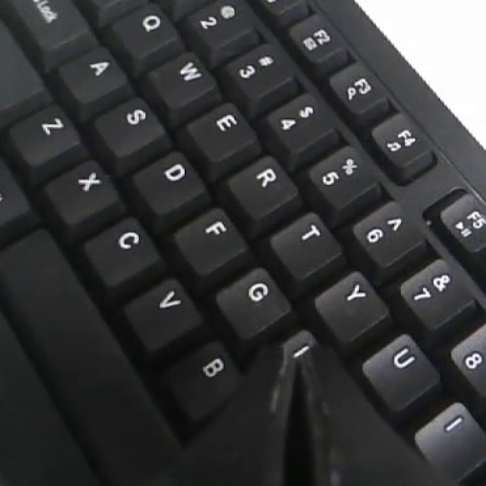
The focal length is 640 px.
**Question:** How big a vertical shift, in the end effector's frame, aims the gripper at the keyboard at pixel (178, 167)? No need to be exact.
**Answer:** Up: 3 cm.

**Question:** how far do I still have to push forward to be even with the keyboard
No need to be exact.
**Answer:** 6 cm.

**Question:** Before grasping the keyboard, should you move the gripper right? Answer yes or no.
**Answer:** No.

